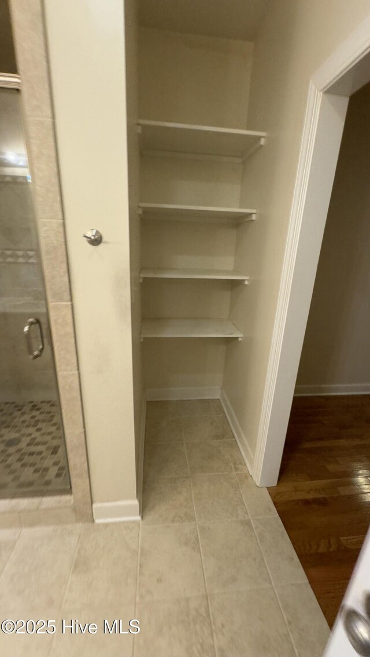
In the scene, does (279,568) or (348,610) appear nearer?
(348,610)

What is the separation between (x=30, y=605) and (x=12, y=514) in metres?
0.40

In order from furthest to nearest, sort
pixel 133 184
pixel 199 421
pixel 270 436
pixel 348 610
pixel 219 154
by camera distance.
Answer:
pixel 199 421 → pixel 219 154 → pixel 270 436 → pixel 133 184 → pixel 348 610

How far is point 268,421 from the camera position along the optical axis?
4.89 ft

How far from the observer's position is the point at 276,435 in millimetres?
1523

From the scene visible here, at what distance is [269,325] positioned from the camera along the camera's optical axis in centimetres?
146

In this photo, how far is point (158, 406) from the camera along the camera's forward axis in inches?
93.6

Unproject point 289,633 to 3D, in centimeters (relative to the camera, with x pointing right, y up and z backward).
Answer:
(40, -116, -105)

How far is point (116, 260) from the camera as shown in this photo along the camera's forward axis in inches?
40.3

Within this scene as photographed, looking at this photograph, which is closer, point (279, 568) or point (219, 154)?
point (279, 568)

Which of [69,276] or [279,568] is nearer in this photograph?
[69,276]

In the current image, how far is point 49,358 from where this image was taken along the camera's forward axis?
48.0 inches

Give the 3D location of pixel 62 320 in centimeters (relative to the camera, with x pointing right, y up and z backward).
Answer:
(-47, 3, -107)

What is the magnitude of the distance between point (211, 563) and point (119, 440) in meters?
0.70

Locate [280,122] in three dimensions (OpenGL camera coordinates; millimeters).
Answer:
(466, 1012, -1354)

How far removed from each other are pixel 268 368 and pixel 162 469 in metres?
0.95

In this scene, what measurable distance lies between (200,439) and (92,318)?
1.34 m

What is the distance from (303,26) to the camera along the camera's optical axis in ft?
3.74

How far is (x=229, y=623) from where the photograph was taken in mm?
1066

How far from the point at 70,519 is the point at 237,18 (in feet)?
9.29

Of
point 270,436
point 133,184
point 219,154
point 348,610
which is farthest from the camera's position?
point 219,154

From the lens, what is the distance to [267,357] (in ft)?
4.84

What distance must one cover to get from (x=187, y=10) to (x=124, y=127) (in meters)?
1.22
